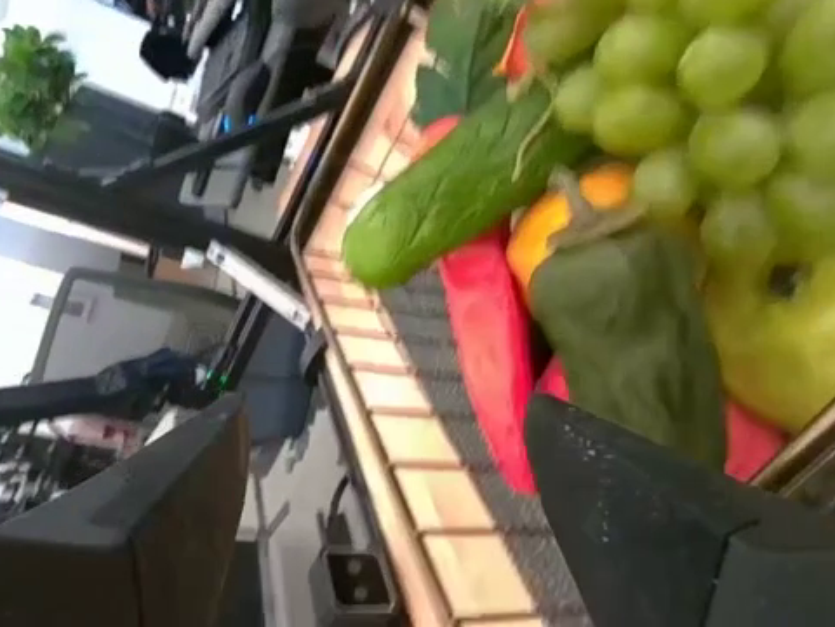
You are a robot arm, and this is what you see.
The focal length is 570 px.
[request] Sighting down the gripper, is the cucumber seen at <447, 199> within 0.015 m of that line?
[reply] no
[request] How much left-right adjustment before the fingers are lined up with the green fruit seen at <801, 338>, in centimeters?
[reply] 11.3 cm right
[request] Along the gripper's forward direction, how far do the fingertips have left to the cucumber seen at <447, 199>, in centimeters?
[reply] 9.4 cm
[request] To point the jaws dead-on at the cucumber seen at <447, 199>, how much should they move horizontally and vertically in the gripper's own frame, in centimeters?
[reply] 2.6 cm right and 2.6 cm up
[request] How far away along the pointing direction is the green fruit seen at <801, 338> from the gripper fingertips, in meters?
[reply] 0.042 m
